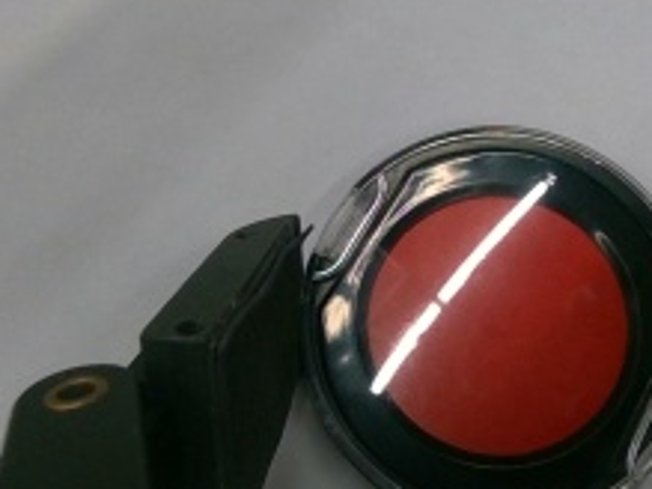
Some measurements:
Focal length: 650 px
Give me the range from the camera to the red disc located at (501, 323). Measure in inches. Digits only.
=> 3
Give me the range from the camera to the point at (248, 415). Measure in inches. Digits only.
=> 3
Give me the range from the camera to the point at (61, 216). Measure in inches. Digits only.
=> 5
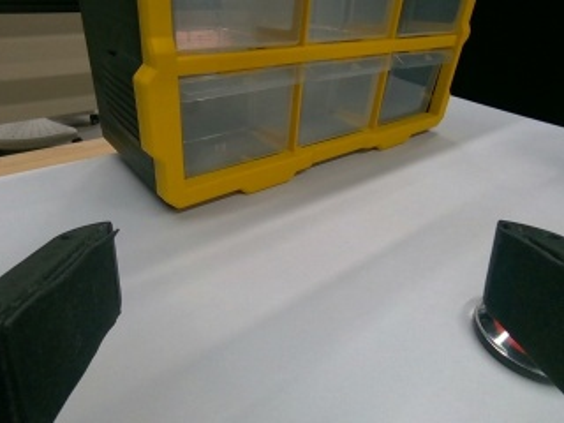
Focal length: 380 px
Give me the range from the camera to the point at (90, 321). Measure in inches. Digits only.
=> 3
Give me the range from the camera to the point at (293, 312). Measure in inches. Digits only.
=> 9
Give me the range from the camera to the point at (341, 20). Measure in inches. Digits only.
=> 13
